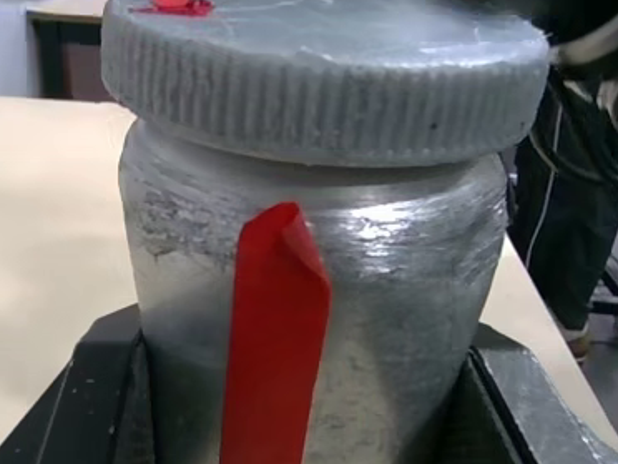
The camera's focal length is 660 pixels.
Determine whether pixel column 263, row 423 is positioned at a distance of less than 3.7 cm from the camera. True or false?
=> false
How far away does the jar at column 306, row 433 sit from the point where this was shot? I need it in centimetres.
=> 6.9
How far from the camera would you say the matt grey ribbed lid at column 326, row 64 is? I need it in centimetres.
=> 5.7
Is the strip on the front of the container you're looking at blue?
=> No, it's red.
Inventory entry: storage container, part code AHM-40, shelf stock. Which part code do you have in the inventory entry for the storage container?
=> The part code is AHM-40.
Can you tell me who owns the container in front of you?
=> I can't tell who owns it from the photo.
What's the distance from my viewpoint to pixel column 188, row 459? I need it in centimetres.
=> 7.5
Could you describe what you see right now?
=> I see a silvery-grey jar with a ribbed screw lid and a red strip on its front, between dark gripper fingers above a pale tabletop.
